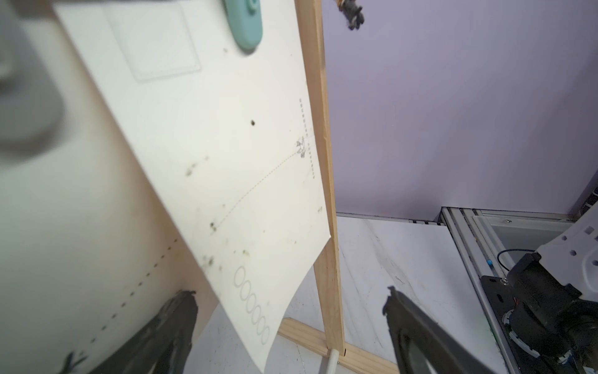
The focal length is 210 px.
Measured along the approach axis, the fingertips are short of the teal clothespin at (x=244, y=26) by 37 millimetres.
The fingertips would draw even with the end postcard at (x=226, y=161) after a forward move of 23 millimetres.
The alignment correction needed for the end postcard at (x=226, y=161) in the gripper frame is 29 millimetres left and 55 millimetres up.
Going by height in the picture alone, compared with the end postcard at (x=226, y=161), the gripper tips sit lower.
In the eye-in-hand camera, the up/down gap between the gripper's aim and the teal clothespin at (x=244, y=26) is 102 millimetres up.
